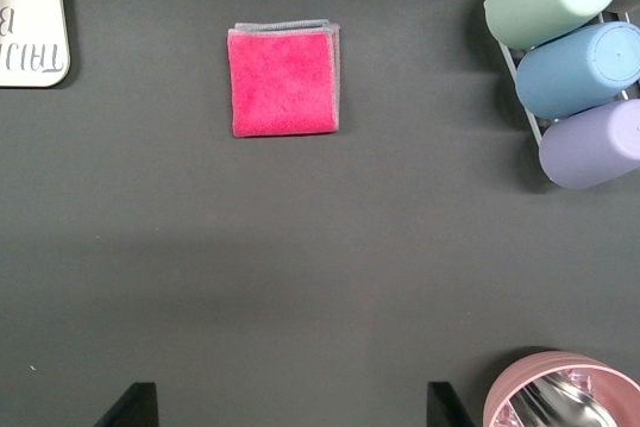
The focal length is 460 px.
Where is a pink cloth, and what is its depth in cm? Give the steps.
Position in the image: (284, 80)
Edge pixels: (282, 23), (287, 135)
Apparent size = sqrt((287 - 282)^2 + (135 - 23)^2) = 112 px
True size ≈ 12.1 cm
Depth = focal length * true size / apparent size = 460 * 12.1 / 112 = 49.7 cm
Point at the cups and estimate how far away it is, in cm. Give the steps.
Position in the image: (578, 56)
Edge pixels: (568, 34), (599, 105)
Apparent size = sqrt((599 - 568)^2 + (105 - 34)^2) = 77 px
True size ≈ 6.7 cm
Depth = focal length * true size / apparent size = 460 * 6.7 / 77 = 40.0 cm
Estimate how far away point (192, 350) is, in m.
0.624
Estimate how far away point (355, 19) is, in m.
0.509
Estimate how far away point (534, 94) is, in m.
0.447
